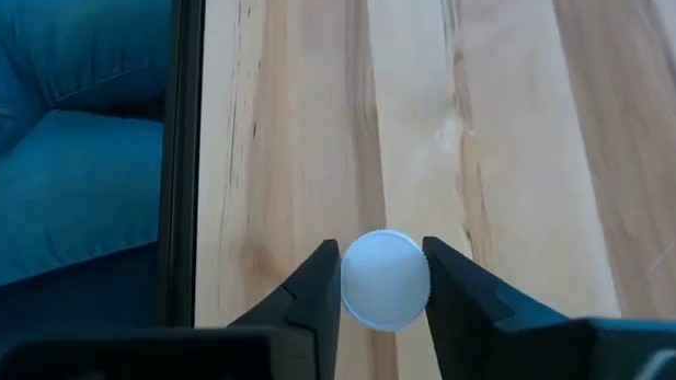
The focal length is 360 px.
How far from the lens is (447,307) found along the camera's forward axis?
76 mm

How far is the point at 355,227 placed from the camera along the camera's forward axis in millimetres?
164

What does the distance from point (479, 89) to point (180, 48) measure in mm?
167

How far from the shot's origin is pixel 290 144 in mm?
181

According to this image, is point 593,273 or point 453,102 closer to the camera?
point 593,273

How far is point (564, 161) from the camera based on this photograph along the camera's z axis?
0.150 metres

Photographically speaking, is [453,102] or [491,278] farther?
[453,102]

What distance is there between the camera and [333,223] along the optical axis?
16.7 cm

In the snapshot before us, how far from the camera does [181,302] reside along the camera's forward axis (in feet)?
0.570

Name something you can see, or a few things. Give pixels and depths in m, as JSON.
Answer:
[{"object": "white-capped bottle", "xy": [386, 279], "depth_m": 0.091}]

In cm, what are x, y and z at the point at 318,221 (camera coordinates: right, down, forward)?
(-0.9, 1.5, 16.9)

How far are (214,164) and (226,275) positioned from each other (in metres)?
0.058

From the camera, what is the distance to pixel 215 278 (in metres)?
0.174

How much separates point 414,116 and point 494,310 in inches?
4.76

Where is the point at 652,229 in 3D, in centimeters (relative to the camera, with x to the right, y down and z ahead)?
(12.6, 1.6, 13.8)

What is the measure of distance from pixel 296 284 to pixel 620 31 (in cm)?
18.4

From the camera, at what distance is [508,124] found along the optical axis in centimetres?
15.9

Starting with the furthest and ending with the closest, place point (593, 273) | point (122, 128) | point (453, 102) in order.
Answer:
point (122, 128)
point (453, 102)
point (593, 273)
